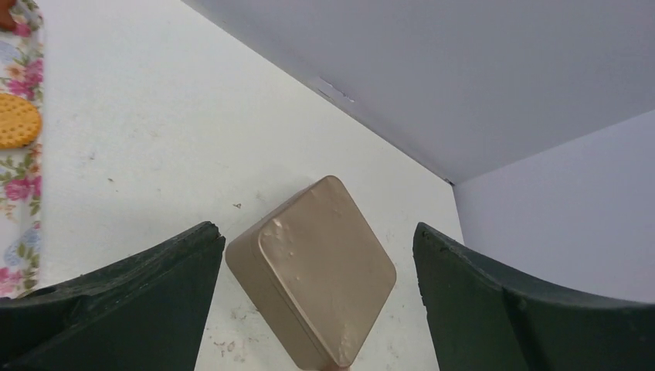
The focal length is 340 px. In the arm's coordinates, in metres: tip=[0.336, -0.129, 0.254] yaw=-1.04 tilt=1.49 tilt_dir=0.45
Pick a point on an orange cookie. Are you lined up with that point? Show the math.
Orange cookie: at (19, 112)
Where the gripper would land, going straight down: (129, 310)
Gap right in the picture ≈ -0.135 m
Gap up in the picture ≈ 0.130 m
Picture right, in the arm's axes = (cos(yaw), sin(yaw)) = (cos(-1.04), sin(-1.04)) = (0.506, -0.862)
Picture up, in the arm's axes = (-sin(yaw), cos(yaw)) = (0.862, 0.506)
Move = gap right × picture right + gap up × picture up = -0.135 × (0.506, -0.862) + 0.130 × (0.862, 0.506) = (0.044, 0.182) m
Target = tip + move = (0.336, -0.129) + (0.044, 0.182) = (0.380, 0.053) m
Distance to move = √(0.044² + 0.182²) = 0.187 m
Lined up (within 0.02 m)? 0.187 ≥ 0.02, so no
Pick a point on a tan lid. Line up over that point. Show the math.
Tan lid: at (324, 260)
Where the gripper would land, going straight down: (129, 310)
Gap right in the picture ≈ 0.172 m
Gap up in the picture ≈ 0.075 m
Picture right, in the arm's axes = (cos(yaw), sin(yaw)) = (cos(-1.04), sin(-1.04)) = (0.506, -0.862)
Picture up, in the arm's axes = (-sin(yaw), cos(yaw)) = (0.862, 0.506)
Move = gap right × picture right + gap up × picture up = 0.172 × (0.506, -0.862) + 0.075 × (0.862, 0.506) = (0.152, -0.110) m
Target = tip + move = (0.336, -0.129) + (0.152, -0.110) = (0.488, -0.239) m
Distance to move = √(0.152² + (-0.110)²) = 0.188 m
Lined up to begin with (within 0.02 m)? 0.188 ≥ 0.02, so no
